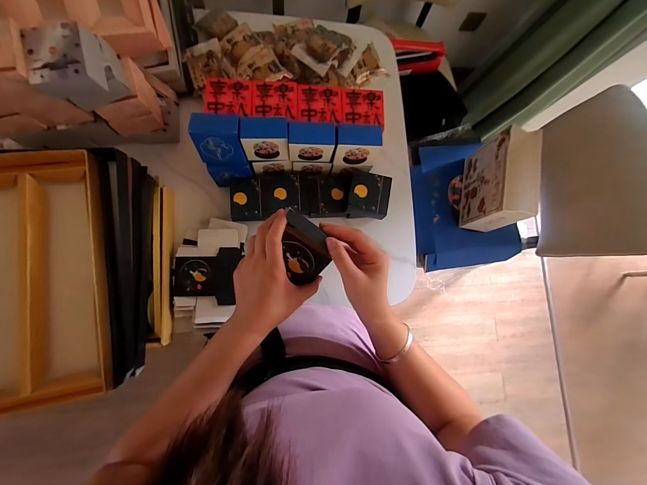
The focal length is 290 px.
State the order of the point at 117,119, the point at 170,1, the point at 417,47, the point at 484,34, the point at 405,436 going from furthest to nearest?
the point at 484,34 > the point at 417,47 > the point at 170,1 > the point at 117,119 > the point at 405,436

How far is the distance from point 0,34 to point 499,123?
1519mm

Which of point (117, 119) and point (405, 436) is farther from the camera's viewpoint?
point (117, 119)

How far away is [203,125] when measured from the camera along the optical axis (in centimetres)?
51.1

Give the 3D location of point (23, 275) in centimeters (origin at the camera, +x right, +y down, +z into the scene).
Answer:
(-46.0, 5.0, 44.1)

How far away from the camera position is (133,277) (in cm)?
53.5

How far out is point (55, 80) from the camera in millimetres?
432

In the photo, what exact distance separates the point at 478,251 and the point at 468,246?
3.9 centimetres

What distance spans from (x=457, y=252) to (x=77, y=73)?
40.48 inches

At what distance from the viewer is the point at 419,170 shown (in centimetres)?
101.1

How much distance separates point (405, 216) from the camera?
70.9 centimetres

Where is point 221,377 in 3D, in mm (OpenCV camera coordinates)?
(-122, 163, 346)

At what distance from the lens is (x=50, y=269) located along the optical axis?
0.481 m

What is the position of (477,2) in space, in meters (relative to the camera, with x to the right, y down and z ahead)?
(0.672, -1.049, 1.259)

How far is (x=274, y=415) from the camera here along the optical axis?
0.270 metres

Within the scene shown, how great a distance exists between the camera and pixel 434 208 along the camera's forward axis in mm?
987

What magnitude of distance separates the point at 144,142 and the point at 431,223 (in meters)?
0.860

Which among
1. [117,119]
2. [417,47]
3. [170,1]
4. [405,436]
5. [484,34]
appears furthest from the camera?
[484,34]

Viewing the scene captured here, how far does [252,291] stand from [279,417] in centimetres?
14.7

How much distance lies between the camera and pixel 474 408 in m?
0.378

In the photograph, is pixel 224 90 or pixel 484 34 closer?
pixel 224 90

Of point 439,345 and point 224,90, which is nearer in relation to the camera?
point 224,90

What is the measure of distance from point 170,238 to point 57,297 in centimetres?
20.7
